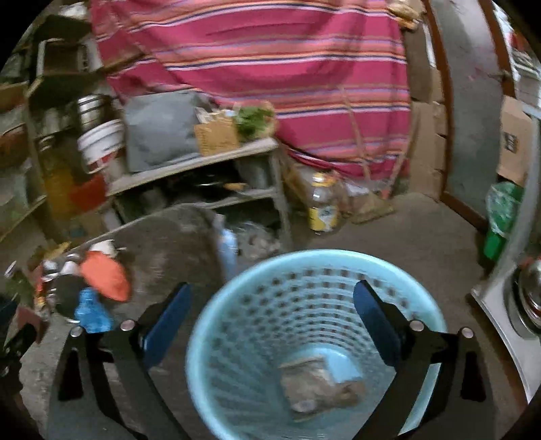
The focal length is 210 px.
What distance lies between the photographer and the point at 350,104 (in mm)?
1035

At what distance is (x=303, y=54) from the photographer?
84.9cm

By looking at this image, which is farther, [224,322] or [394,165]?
[394,165]

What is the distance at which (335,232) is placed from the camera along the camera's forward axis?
1.104 m

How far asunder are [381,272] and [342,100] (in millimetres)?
1159

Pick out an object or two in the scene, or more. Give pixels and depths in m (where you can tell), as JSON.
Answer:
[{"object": "light blue perforated basket", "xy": [237, 338], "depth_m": 0.235}, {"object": "oil bottle", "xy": [322, 203], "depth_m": 1.035}, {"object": "orange wrapper", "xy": [105, 273], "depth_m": 0.260}, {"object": "blue wrapper", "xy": [91, 311]}, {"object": "steel pot", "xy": [527, 291]}]

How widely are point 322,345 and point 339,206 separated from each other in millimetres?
932

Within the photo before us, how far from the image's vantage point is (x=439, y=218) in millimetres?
1005

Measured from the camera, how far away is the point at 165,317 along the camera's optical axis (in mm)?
77

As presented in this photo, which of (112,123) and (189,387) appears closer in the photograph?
(189,387)

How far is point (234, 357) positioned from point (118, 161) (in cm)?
111.9

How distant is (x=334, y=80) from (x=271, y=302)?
121.9 cm

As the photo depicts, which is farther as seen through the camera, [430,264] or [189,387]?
[430,264]

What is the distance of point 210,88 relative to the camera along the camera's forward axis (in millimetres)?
902

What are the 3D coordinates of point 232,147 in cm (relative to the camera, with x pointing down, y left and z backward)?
(-27.7, 14.4, -73.1)

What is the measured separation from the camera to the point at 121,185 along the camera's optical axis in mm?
769

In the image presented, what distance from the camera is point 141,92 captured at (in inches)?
32.32

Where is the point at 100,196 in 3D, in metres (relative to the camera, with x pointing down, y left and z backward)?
(-0.121, 0.806, -0.733)
